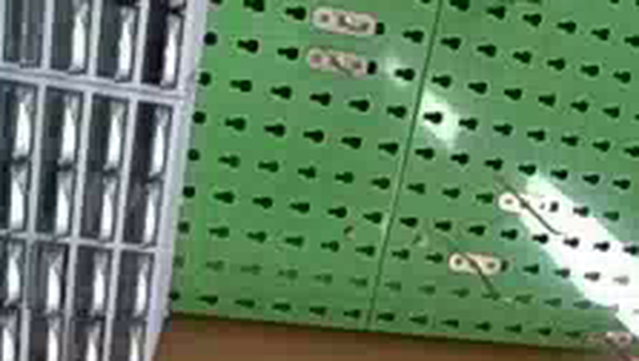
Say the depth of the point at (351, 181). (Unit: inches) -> 34.4
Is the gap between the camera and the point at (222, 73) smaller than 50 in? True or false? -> true
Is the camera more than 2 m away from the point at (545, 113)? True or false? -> false
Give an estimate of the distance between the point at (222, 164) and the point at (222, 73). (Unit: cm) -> 12.5
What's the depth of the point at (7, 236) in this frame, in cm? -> 69.2
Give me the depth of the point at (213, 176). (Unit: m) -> 0.856
